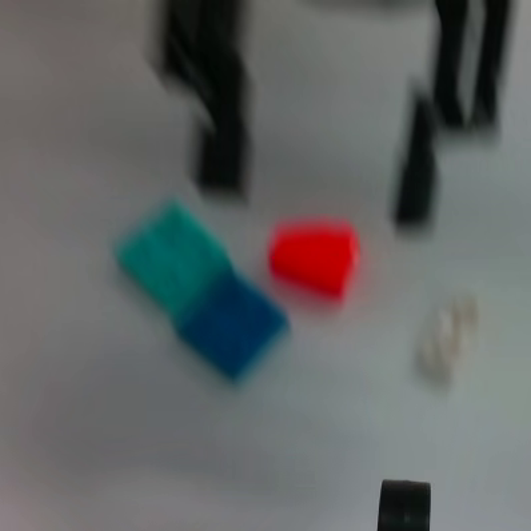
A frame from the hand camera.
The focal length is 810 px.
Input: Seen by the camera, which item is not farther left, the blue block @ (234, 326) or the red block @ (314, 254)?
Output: the red block
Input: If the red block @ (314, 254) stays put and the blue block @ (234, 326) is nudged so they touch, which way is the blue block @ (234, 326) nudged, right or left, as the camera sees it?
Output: right
